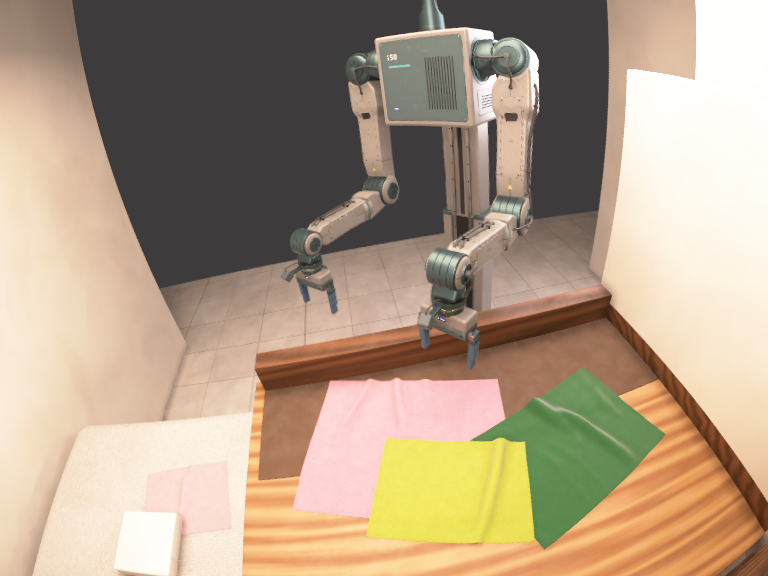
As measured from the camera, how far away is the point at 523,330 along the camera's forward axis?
1002 millimetres

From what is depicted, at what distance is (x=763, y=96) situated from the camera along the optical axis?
0.50 metres

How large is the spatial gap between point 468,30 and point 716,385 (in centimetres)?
102.1

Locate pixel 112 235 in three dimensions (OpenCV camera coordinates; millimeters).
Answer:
(-1417, -274, 1612)

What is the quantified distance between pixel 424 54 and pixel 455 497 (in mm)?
1051

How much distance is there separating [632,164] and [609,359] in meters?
0.53

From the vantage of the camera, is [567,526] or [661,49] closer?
[567,526]

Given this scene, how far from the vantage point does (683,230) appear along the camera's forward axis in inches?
26.07

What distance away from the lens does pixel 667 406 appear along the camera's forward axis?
73.5 cm

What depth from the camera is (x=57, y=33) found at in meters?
1.02

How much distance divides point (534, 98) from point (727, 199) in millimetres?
511

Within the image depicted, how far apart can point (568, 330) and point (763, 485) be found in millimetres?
711

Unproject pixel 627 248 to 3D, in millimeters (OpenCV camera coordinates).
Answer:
(667, -108, 886)

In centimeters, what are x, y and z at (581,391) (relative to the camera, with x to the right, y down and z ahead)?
(49.4, 25.9, 83.5)

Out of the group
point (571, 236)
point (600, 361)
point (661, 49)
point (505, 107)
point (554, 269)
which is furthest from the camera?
point (571, 236)

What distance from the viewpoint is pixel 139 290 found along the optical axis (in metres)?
1.83

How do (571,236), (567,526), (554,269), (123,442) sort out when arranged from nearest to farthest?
1. (567,526)
2. (123,442)
3. (554,269)
4. (571,236)

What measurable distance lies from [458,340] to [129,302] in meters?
1.72

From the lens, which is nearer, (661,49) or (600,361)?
(600,361)

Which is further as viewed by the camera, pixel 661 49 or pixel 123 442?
pixel 661 49

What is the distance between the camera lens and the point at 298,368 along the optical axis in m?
0.95

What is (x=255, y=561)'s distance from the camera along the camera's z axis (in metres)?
0.58

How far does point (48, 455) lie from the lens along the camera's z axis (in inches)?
34.90
